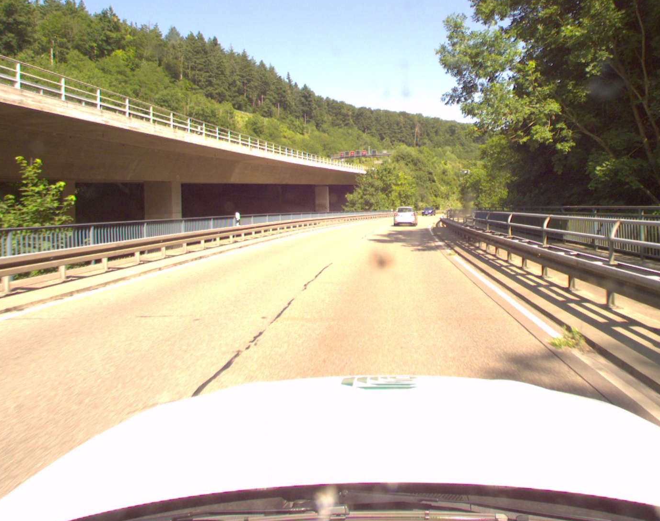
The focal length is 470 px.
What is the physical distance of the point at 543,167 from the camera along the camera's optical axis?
2047 centimetres

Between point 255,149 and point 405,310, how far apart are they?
131ft

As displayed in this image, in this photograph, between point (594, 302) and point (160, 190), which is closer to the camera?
point (594, 302)

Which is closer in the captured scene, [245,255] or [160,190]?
[245,255]

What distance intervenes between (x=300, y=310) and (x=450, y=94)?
10.6m

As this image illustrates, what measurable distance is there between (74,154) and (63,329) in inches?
1000

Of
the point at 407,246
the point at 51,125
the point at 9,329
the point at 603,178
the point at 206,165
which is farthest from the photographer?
the point at 206,165

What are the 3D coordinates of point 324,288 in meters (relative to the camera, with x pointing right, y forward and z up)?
(-0.07, 8.85, -0.49)

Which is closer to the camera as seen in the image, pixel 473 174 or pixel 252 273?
pixel 252 273

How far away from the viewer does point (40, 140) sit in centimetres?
2488

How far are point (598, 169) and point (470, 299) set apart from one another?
860 centimetres

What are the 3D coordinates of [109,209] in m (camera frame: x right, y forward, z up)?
(-35.22, 78.62, 8.44)

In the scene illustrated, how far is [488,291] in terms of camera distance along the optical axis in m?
8.24

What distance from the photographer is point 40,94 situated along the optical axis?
758 inches

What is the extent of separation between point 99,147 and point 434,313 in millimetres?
28616

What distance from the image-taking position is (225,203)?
265ft

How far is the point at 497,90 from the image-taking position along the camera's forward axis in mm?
11922

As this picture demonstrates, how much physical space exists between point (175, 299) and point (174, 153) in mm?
32628

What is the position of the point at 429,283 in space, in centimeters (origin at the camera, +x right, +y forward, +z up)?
(202, 931, -43)

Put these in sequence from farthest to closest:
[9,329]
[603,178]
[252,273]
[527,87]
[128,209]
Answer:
[128,209]
[603,178]
[527,87]
[252,273]
[9,329]

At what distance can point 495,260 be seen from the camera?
1205 cm

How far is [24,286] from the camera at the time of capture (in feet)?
29.6

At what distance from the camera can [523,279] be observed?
8882 millimetres
